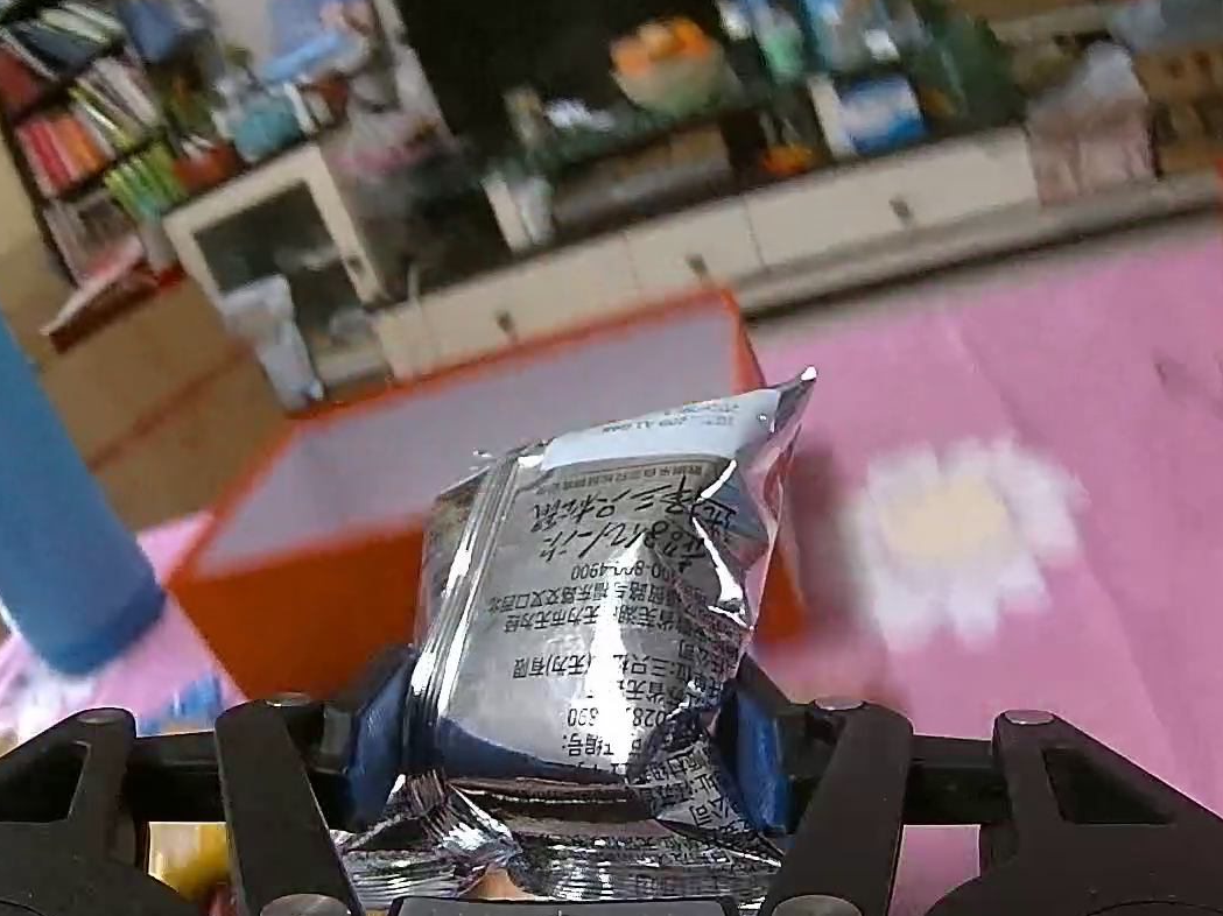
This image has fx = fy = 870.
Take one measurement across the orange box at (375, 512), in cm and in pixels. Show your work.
True size ~ 29.8 cm
Endpoints: (203, 636), (667, 303)
Size in pixels = sqrt((667 - 203)**2 + (636 - 303)**2) = 571 px
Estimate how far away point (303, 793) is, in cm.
7.5
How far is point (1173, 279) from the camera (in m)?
0.475
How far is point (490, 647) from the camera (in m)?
0.119
